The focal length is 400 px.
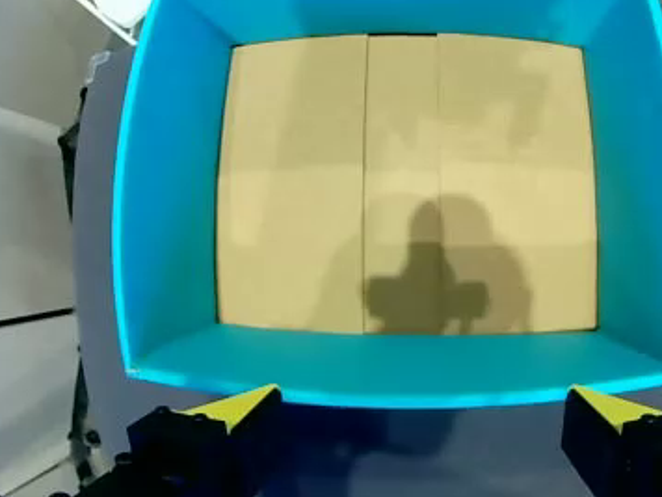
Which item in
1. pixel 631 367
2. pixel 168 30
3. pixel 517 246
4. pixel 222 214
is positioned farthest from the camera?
pixel 222 214

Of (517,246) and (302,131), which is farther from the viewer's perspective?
(302,131)

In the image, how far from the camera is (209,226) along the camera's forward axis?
364 millimetres

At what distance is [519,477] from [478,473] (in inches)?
1.72

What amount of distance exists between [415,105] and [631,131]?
0.611 ft

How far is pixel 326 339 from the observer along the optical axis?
1.074 ft

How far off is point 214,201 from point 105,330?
226 millimetres

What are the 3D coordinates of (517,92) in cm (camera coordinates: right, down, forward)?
(16.3, -14.4, 30.6)

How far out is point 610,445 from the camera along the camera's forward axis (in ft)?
0.186

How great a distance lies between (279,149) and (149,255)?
0.155 meters

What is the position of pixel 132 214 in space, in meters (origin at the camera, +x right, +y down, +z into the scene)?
(-0.143, -0.022, 0.256)

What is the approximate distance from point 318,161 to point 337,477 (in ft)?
1.016

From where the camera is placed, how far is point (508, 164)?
1.017ft

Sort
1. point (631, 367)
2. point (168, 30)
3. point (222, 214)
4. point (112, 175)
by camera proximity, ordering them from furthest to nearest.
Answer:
point (112, 175) > point (222, 214) > point (168, 30) > point (631, 367)

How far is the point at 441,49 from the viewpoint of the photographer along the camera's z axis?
321 mm

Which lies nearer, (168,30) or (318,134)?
(168,30)

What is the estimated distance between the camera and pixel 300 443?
1.190 ft

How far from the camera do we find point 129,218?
0.826 ft

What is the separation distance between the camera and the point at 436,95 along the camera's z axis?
324mm

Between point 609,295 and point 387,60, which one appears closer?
point 609,295

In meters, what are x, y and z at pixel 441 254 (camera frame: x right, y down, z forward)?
(0.094, 0.005, 0.325)

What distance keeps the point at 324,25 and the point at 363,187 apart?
160 millimetres

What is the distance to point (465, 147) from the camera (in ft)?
1.046
